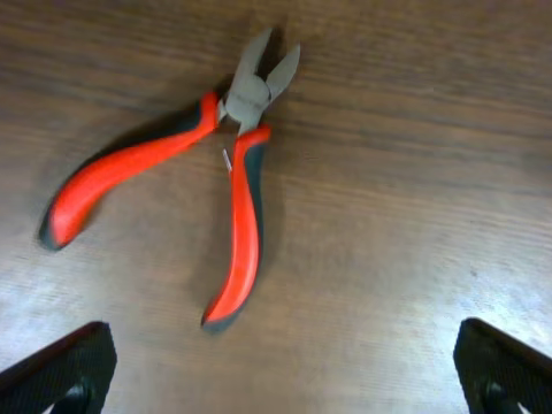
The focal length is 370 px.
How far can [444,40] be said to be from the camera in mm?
121

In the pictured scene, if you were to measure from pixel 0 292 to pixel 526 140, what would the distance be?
0.210 metres

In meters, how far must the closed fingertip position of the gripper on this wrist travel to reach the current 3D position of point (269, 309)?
0.059

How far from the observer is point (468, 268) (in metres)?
0.147

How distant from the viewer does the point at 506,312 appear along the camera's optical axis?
0.501 ft

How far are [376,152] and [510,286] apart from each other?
8.1 centimetres

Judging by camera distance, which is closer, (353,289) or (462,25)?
(462,25)

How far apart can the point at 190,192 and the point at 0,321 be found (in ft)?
0.325

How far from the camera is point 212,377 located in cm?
16.4

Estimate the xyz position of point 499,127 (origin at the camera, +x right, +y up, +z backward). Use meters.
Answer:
(0.080, 0.028, -0.129)

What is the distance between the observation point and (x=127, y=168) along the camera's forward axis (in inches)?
4.97

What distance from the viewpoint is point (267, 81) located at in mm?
118

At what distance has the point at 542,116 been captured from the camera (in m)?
0.128

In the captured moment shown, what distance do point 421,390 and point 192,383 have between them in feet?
0.337

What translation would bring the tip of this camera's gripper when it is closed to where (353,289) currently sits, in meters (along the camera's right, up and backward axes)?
(0.029, 0.001, -0.055)

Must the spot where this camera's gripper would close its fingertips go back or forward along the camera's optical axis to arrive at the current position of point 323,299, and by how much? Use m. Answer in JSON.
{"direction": "forward", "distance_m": 0.057}

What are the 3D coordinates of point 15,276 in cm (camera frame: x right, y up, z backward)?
(-10.3, -2.8, -15.0)

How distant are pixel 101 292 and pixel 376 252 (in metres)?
0.111

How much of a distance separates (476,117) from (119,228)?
13.6 centimetres

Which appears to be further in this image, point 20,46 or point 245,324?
point 245,324

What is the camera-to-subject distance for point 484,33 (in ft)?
0.394

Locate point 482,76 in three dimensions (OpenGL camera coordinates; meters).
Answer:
(0.070, 0.045, -0.124)

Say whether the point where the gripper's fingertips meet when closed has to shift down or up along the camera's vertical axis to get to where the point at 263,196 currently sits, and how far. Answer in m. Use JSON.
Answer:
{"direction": "up", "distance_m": 0.038}

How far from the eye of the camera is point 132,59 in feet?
0.407
